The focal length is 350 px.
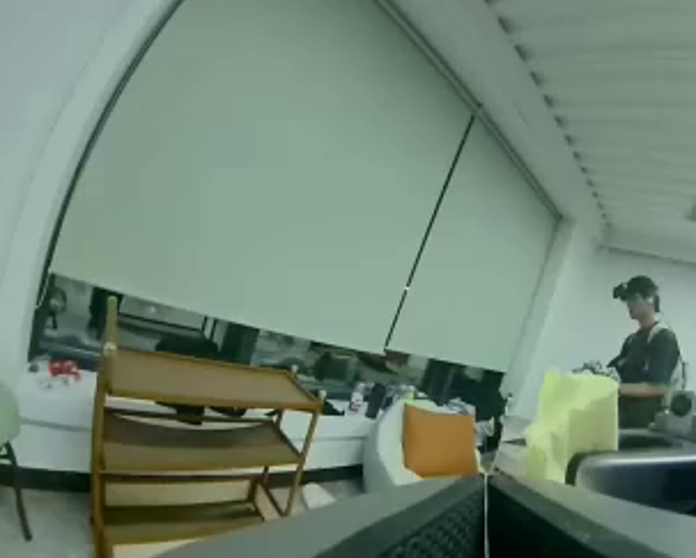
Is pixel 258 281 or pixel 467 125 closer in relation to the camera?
pixel 258 281

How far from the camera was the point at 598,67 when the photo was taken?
5.440 ft

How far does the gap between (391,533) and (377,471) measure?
6.164 feet

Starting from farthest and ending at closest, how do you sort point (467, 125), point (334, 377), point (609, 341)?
point (609, 341) > point (334, 377) > point (467, 125)

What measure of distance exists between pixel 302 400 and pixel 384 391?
95.1 cm

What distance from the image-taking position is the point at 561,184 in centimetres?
271.6

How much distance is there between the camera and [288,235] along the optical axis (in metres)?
1.71

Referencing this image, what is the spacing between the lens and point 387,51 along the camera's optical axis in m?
1.82

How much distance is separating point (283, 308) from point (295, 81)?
3.456 feet

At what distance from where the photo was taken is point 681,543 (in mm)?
36

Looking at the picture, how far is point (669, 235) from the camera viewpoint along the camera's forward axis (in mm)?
2736

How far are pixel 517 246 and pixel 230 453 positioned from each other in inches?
109.59

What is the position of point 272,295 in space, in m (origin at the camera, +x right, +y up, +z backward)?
(-0.354, -0.072, -1.703)

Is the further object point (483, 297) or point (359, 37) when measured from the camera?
point (483, 297)

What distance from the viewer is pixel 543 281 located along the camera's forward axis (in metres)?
3.22

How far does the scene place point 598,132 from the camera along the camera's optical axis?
2177 mm

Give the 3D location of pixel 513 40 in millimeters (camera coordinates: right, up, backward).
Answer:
(950, 1620, -1892)

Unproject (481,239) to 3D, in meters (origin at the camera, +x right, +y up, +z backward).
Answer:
(1.016, 0.323, -2.576)

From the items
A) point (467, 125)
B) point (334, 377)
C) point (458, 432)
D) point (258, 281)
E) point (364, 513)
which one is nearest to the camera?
point (364, 513)

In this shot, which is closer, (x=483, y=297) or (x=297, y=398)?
(x=297, y=398)

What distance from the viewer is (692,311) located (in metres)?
2.53

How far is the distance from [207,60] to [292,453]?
5.047ft

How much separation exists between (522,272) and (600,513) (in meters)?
3.41
